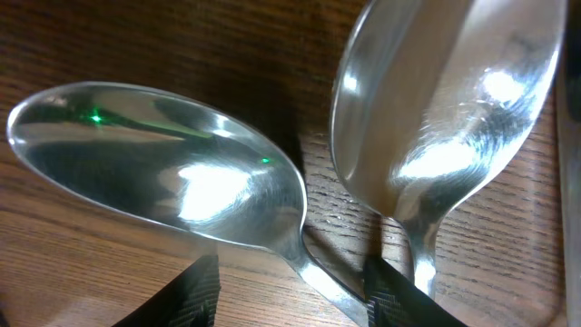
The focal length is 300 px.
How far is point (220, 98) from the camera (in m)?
0.071
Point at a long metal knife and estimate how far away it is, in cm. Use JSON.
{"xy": [569, 207], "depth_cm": 7.9}
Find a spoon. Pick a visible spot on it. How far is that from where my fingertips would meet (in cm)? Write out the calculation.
Where the fingertips would meet: pixel (287, 270), depth: about 9.5 cm
Spoon: pixel (447, 67), depth: about 5.8 cm
Forward = object depth - fingertip depth = 5.8 - 9.5 = -3.7 cm
Right of the fingertips: about 3.2 cm
Down from the fingertips: about -5.4 cm
Distance = sqrt(forward^2 + right^2 + down^2) = sqrt((-3.7)^2 + 3.2^2 + (-5.4)^2) = 7.3 cm
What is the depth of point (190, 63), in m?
0.067
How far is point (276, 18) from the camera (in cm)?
6.1
